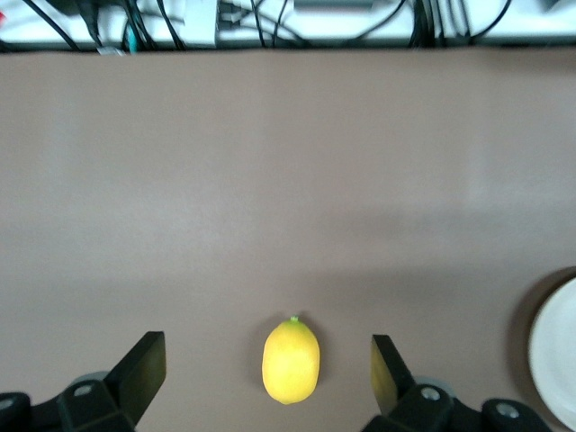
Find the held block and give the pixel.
No held block in view

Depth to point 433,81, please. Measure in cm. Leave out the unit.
41.3

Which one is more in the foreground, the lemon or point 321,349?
lemon

